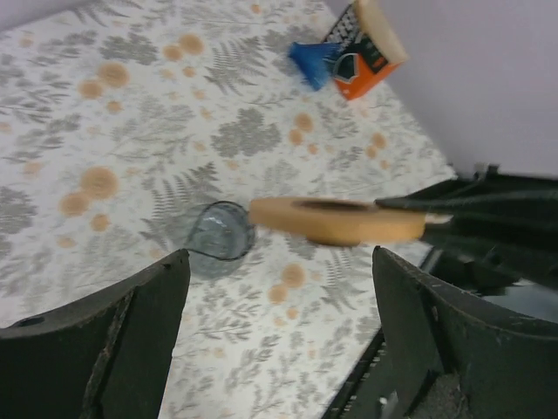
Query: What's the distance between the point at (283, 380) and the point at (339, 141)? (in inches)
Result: 17.2
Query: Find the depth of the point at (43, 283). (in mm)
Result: 404
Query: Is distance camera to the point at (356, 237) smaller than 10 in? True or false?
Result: True.
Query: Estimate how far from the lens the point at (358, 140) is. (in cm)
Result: 69.9
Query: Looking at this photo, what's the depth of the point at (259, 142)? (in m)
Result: 0.591
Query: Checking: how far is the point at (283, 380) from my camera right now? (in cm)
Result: 50.2
